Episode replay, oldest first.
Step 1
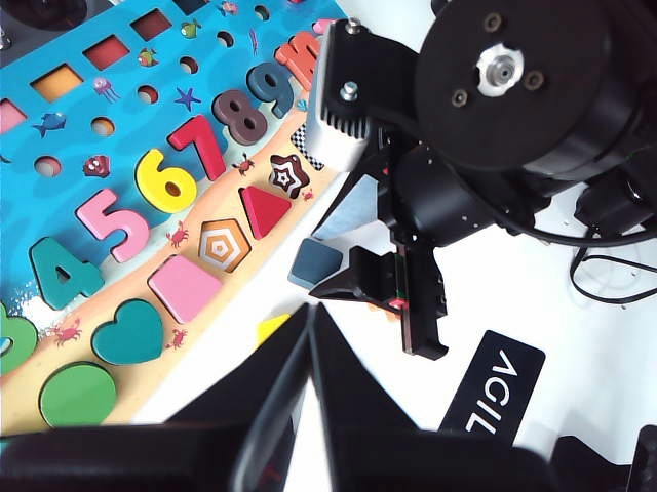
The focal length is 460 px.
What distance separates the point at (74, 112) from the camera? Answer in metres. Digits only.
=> 0.273
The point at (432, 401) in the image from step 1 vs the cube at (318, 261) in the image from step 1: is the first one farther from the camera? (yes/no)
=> yes
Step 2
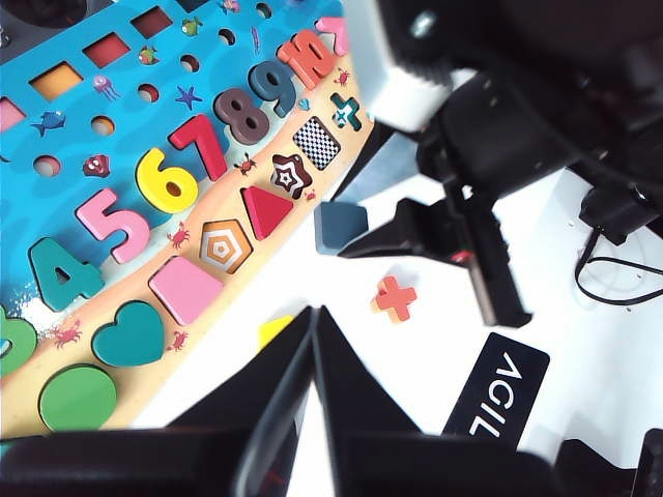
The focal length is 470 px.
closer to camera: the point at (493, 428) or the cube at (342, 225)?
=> cube at (342, 225)
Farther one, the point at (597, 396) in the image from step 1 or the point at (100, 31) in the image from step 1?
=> point at (597, 396) in the image from step 1
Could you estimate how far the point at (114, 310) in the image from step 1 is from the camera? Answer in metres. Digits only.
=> 0.264
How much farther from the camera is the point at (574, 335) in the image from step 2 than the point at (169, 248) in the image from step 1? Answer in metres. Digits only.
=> 0.174
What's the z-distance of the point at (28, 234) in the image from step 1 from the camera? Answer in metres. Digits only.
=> 0.247
